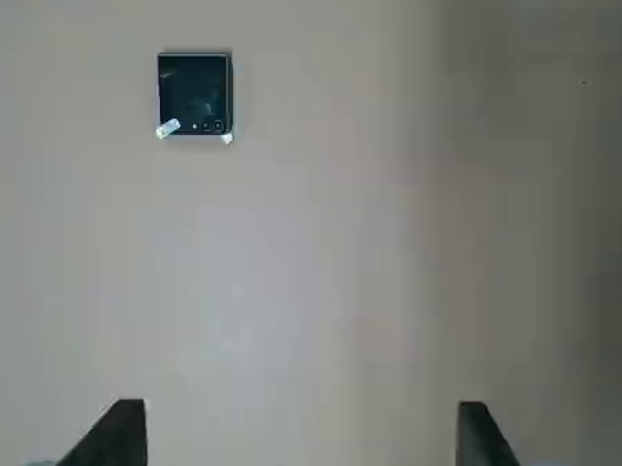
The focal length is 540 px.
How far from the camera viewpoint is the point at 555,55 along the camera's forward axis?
1.776 feet

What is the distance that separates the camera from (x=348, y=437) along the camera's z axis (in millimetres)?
617

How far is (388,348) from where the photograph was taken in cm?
59.8

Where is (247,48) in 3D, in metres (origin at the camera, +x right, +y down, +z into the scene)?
(-0.066, -0.191, 0.560)

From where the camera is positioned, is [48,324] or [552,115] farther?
[48,324]

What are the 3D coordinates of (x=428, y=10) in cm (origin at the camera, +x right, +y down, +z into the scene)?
(12.0, -22.8, 54.1)

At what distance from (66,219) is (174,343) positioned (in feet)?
0.59

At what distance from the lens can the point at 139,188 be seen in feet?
1.93

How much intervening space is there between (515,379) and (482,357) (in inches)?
1.85

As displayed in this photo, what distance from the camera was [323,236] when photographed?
583 mm

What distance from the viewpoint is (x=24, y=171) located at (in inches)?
23.40

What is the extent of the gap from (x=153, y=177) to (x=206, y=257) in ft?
0.34

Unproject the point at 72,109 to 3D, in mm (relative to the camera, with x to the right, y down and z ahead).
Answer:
(-254, -132, 580)

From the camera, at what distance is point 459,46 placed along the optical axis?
1.789ft

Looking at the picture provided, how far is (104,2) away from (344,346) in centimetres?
44.7

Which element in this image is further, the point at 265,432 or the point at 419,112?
the point at 265,432

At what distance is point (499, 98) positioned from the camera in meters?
0.55

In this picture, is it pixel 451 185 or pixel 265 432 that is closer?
pixel 451 185

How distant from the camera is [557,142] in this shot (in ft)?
1.82

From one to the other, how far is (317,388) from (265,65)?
0.36m

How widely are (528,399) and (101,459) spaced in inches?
22.87
